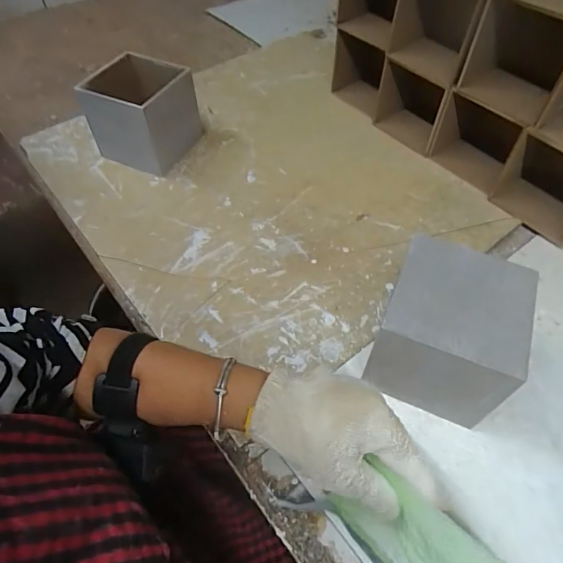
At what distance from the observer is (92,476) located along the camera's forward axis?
274mm

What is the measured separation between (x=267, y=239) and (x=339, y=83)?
37.2 centimetres

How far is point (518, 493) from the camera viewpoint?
35.5 cm

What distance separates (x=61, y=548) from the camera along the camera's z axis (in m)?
0.228

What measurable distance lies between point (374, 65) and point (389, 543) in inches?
25.49

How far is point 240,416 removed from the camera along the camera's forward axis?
304 mm

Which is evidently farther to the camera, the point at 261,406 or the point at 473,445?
the point at 473,445

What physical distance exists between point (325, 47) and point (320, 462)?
33.44 inches

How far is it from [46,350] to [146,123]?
341 millimetres

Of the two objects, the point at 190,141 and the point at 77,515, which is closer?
the point at 77,515

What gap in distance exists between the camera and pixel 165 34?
3.172ft

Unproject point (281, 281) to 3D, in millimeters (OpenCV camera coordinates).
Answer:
(0, 0, 497)

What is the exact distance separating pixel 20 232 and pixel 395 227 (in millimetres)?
729

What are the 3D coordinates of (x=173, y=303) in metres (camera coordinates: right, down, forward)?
(-0.123, 0.026, 0.481)

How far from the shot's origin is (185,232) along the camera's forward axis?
54.3 centimetres

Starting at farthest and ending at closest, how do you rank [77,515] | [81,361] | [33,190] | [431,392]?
[33,190]
[431,392]
[81,361]
[77,515]

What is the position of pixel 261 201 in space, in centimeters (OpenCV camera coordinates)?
(-2.8, -11.2, 59.2)

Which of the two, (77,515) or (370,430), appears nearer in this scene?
(77,515)

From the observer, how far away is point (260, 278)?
1.644 feet

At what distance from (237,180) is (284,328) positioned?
261 mm

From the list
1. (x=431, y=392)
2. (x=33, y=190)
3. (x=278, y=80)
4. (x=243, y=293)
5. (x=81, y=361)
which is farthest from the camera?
(x=33, y=190)

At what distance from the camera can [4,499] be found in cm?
21.9

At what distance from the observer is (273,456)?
38.5 centimetres
